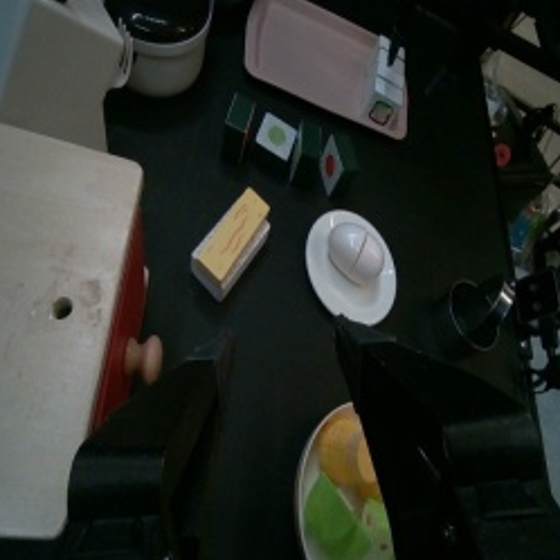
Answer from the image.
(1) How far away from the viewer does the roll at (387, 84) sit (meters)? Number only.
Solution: 0.477
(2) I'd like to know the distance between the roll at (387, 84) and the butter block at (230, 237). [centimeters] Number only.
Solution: 29.3
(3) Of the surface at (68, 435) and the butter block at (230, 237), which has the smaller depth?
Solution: surface at (68, 435)
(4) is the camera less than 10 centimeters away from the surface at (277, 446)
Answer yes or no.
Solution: no
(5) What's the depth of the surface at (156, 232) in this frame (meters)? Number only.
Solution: 0.352
